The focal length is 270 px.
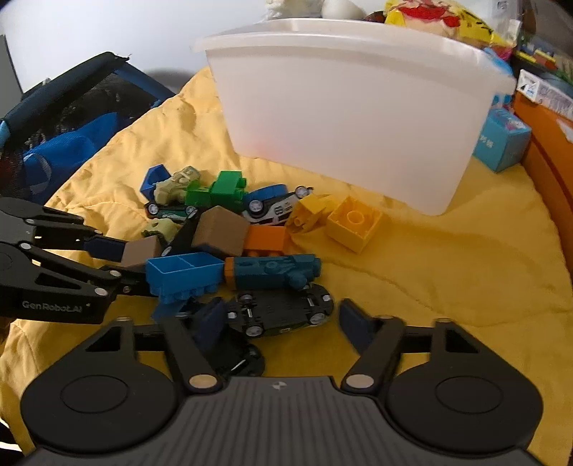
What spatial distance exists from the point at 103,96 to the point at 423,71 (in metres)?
1.07

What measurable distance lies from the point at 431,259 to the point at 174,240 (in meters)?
0.20

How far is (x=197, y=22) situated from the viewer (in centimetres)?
63.3

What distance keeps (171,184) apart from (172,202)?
0.02 meters

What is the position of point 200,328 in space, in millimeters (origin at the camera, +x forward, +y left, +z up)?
(94, 32, -33)

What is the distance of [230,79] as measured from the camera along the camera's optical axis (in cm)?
21.2

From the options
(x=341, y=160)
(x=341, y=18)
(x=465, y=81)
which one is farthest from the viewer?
(x=341, y=18)

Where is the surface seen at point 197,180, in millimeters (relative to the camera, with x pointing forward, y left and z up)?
(248, 86, 59)

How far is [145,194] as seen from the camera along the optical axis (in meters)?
0.23

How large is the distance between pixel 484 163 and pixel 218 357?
1.195ft

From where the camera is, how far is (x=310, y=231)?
0.20 m

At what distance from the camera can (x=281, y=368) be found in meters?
0.15

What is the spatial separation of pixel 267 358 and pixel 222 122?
30.6 centimetres

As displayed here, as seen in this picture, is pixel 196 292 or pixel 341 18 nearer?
pixel 196 292

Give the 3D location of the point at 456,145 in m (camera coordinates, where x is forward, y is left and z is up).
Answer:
(0.153, -0.123, 0.068)

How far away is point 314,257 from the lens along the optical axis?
177mm

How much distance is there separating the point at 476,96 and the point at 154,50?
43.16 inches

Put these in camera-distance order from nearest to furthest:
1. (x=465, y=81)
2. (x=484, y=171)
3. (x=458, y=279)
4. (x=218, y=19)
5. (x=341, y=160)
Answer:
(x=465, y=81), (x=458, y=279), (x=341, y=160), (x=484, y=171), (x=218, y=19)

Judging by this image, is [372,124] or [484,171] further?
[484,171]

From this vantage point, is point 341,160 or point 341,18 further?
point 341,18

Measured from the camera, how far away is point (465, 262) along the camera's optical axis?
172 mm

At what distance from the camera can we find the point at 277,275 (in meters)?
0.17

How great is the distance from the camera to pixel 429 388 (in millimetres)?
49
